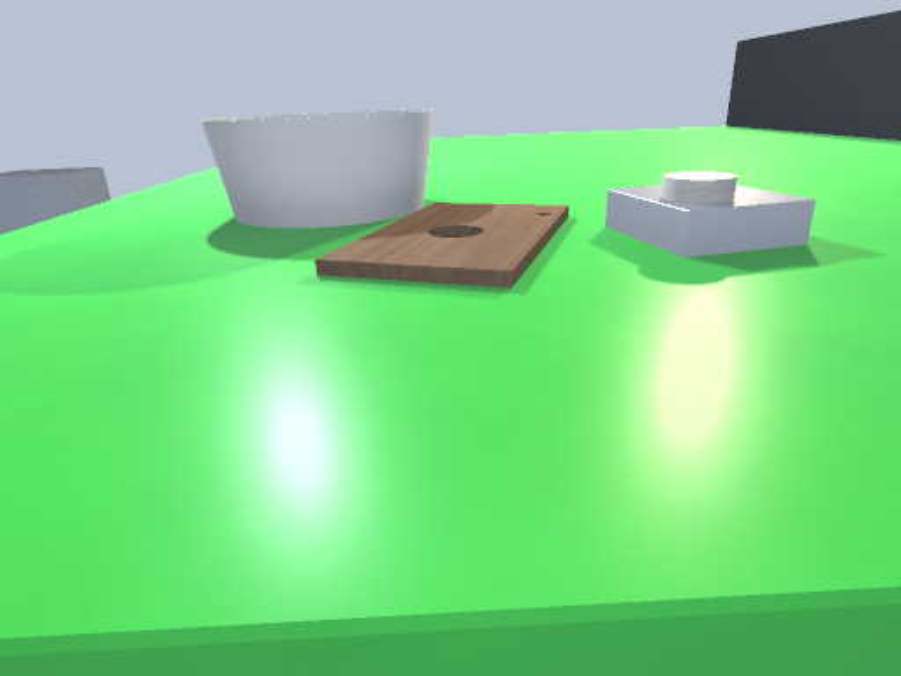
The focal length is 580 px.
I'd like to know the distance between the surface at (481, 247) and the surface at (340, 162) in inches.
6.0 inches
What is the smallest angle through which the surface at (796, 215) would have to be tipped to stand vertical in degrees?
0 degrees
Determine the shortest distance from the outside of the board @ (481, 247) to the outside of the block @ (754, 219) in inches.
1.2 inches
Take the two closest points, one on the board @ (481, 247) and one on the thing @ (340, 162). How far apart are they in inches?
0.7 inches
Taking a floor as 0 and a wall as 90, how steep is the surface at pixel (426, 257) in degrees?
1 degree
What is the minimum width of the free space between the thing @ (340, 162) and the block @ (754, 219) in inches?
6.1 inches
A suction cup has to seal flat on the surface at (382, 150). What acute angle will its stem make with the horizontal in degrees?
9 degrees
